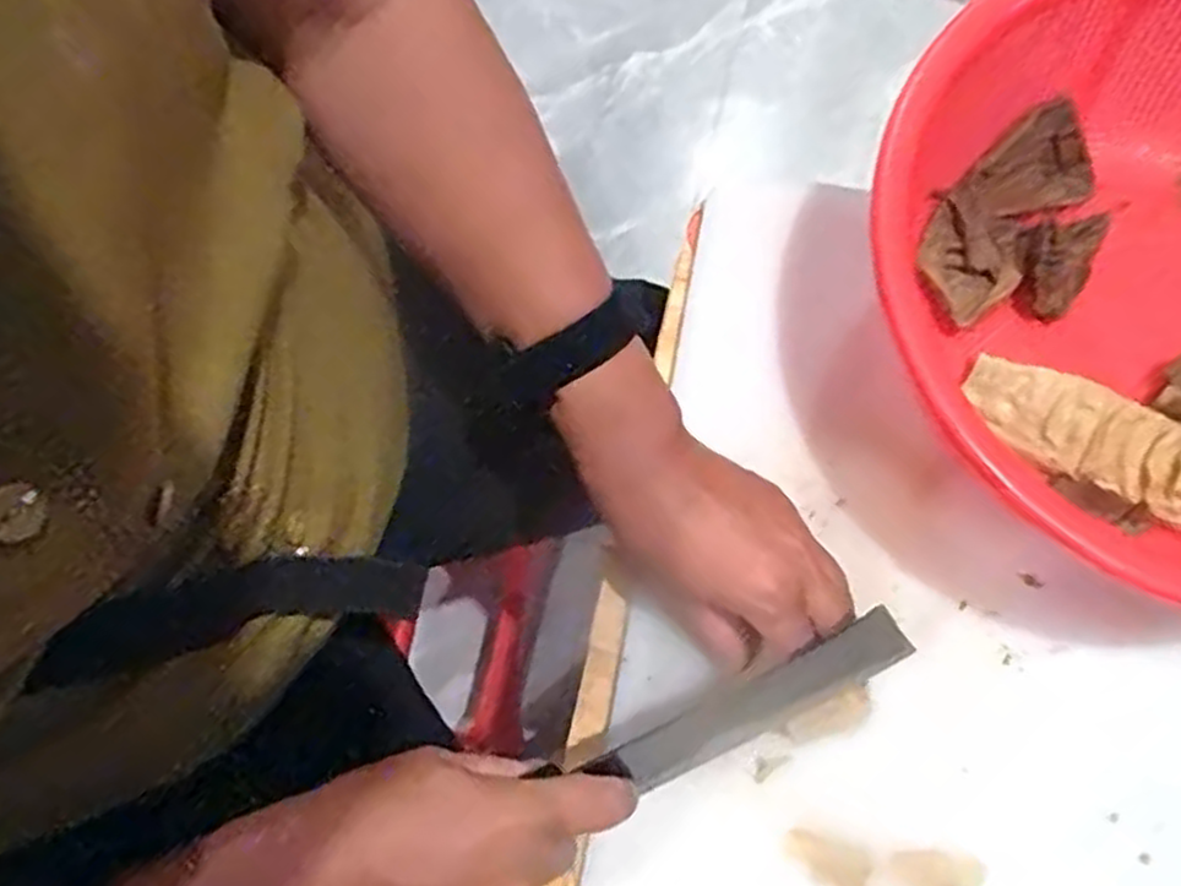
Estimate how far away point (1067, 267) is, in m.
0.468
